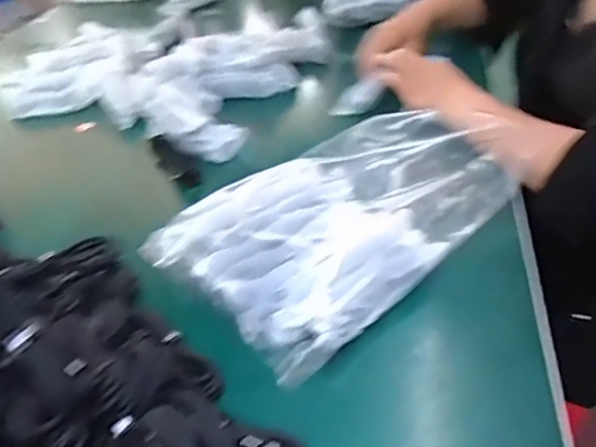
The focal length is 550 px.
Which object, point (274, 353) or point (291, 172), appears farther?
point (291, 172)

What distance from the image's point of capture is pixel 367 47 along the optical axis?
808 millimetres

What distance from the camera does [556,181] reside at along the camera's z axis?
0.542 meters

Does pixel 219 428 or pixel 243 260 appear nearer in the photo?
pixel 219 428

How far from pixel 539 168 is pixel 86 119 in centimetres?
61.6

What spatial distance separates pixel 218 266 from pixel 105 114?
43.9 centimetres

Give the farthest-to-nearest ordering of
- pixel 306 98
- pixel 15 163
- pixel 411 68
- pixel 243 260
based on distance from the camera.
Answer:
pixel 306 98
pixel 15 163
pixel 411 68
pixel 243 260

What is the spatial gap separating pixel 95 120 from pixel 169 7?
1.691 ft

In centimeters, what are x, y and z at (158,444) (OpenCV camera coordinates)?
(-8.4, 13.2, 32.9)

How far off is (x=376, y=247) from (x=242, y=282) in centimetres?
11.7

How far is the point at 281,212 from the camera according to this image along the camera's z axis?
1.700ft

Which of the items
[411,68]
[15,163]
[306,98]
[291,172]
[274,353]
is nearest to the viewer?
[274,353]

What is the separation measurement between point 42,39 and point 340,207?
102.0 centimetres

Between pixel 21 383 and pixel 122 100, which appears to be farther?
pixel 122 100

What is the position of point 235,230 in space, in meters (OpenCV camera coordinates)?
(-0.056, 0.007, 0.493)

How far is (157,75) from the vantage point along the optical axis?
2.684ft

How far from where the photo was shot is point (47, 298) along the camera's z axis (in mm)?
440

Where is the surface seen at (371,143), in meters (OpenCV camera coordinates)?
(0.082, -0.090, 0.614)

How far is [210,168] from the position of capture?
690mm

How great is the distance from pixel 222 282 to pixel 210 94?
39.8cm

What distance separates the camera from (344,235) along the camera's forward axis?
48.3 centimetres

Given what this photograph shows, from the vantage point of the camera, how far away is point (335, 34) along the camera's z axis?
40.72 inches

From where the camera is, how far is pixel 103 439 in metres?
0.346
